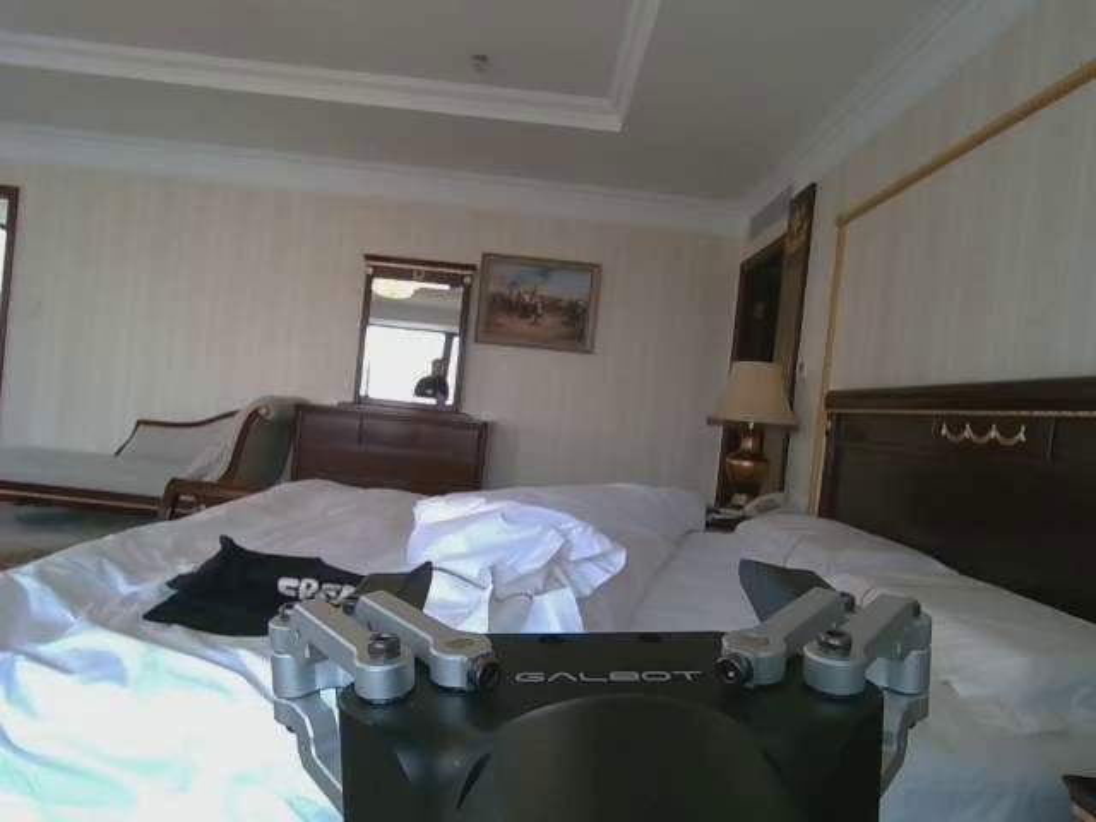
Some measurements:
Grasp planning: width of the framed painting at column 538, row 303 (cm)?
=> 74.6 centimeters
